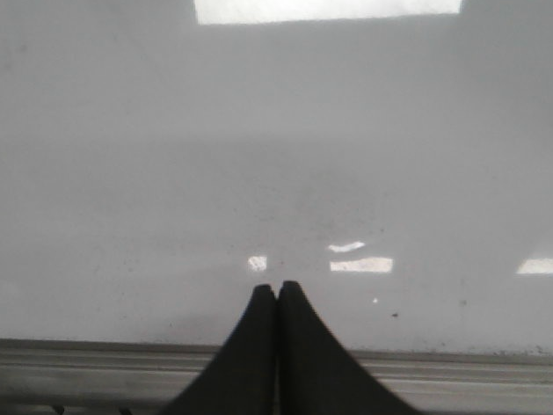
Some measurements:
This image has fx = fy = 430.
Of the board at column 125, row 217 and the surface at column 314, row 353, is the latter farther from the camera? no
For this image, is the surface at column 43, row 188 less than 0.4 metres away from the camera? yes
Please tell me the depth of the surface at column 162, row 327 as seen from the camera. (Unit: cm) 16.7 centimetres
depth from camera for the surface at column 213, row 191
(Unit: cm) 16.8 centimetres
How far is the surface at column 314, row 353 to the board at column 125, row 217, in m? 0.113 metres
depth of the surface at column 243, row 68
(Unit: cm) 17.0 centimetres
